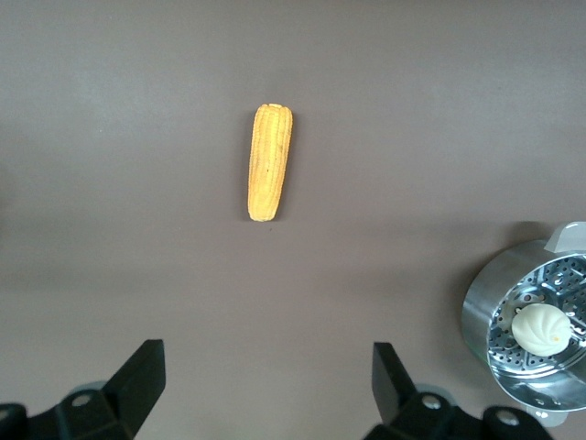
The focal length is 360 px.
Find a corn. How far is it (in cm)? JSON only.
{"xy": [267, 162], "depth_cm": 46.4}
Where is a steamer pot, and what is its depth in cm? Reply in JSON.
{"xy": [499, 286], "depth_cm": 49.3}
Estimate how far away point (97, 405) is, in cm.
10.5
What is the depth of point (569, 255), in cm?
46.6
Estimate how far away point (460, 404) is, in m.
0.598
